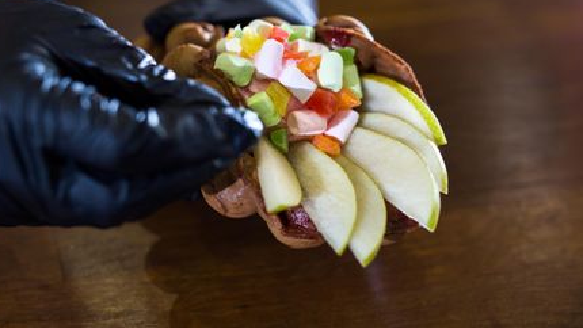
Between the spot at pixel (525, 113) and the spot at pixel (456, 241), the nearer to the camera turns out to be the spot at pixel (456, 241).
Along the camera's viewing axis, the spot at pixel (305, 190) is 0.580 metres out.
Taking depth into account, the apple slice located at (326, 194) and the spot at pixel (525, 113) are 0.215 metres apart.
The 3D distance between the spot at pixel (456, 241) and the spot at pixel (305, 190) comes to 0.108 metres.
